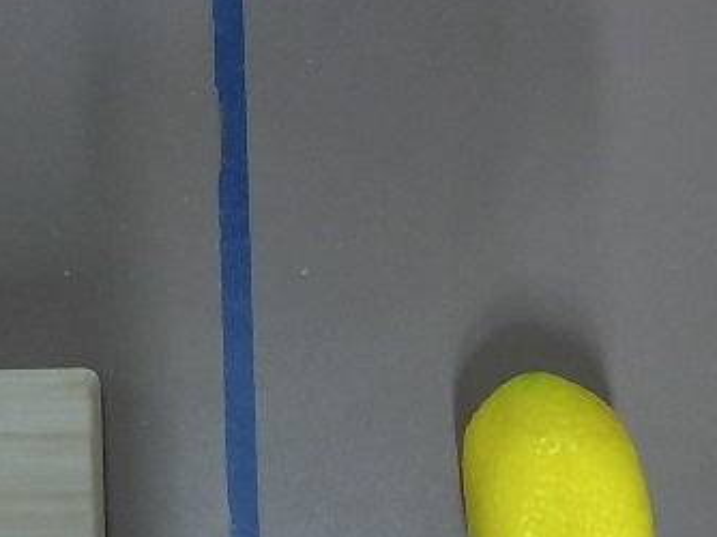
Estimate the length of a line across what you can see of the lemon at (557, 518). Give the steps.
Real size ≈ 5.3 cm
Edges: (468, 527), (649, 509)
Size in the image = √((649 - 468)² + (527 - 509)²) = 182 px
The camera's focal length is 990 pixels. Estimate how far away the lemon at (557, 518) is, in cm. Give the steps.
Depth = focal length · real size / size in the image = 990 · 5.3 / 182 = 28.8 cm
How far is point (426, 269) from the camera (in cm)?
32.8
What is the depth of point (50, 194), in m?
0.327
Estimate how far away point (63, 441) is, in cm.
31.5
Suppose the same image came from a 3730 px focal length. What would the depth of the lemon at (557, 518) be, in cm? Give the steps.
Depth = focal length · real size / size in the image = 3730 · 5.3 / 182 = 108.6 cm
